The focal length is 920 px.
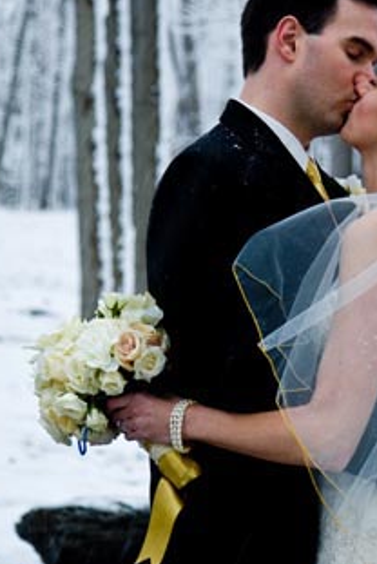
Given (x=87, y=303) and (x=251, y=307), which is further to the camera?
(x=87, y=303)

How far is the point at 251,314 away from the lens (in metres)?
2.29

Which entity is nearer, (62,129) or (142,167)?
(142,167)

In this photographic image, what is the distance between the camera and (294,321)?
2.14 meters

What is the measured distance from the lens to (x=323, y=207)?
7.40 ft

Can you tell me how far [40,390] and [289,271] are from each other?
0.75 m

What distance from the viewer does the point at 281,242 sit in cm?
219

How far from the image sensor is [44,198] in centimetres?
2706

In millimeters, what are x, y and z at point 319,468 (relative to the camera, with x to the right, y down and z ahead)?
(294, 413, 2103)

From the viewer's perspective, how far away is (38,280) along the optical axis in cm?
1445

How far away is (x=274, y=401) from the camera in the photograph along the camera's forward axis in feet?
7.54

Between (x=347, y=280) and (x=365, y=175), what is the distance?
1.60 feet

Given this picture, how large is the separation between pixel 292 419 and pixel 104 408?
0.55 metres

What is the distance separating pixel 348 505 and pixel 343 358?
0.39 meters

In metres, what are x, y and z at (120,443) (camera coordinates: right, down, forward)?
(-0.50, 1.20, 7.10)

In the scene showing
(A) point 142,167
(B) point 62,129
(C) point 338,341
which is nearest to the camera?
(C) point 338,341

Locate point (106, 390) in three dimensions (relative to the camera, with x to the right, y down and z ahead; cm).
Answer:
(-20, 26, 229)

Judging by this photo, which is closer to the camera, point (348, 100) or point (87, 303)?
point (348, 100)

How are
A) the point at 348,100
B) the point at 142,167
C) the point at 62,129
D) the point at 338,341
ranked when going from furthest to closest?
the point at 62,129 → the point at 142,167 → the point at 348,100 → the point at 338,341

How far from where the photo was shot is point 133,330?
7.58 ft

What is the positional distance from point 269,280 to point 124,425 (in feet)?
1.83

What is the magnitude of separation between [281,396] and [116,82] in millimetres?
6160

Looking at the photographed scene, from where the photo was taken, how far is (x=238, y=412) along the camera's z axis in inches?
90.1
